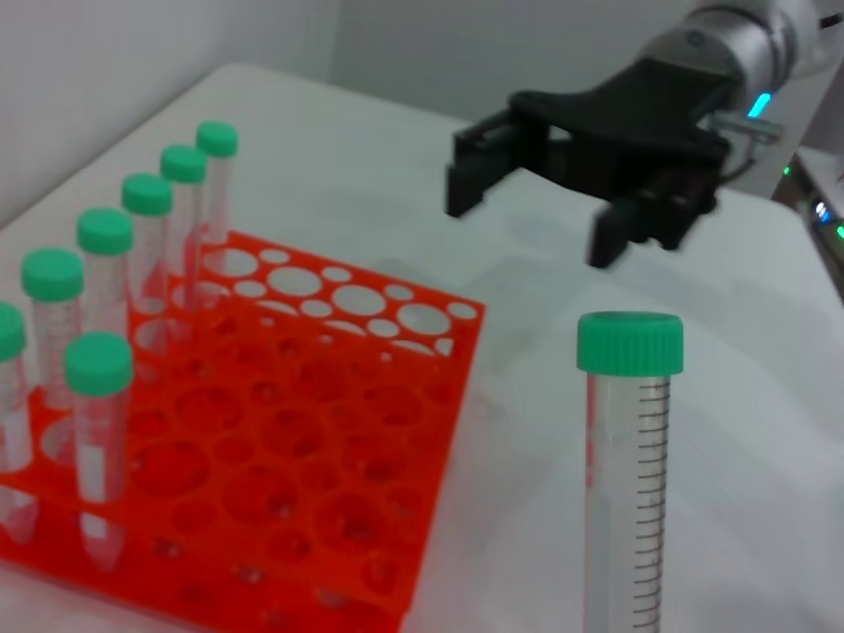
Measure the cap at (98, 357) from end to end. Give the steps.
Actual span ≈ 2.3 cm
Opposite edges: (98, 332), (98, 396)
Span in the image = 396 - 332 = 64 px
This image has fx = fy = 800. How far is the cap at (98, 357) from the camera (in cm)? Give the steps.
Depth = focal length * actual span / span in the image = 800 * 2.3 / 64 = 28.7 cm
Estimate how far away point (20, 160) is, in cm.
55.0
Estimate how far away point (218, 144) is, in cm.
41.8
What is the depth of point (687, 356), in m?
0.554
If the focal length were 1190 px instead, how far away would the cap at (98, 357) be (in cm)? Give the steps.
Depth = focal length * actual span / span in the image = 1190 * 2.3 / 64 = 42.8 cm
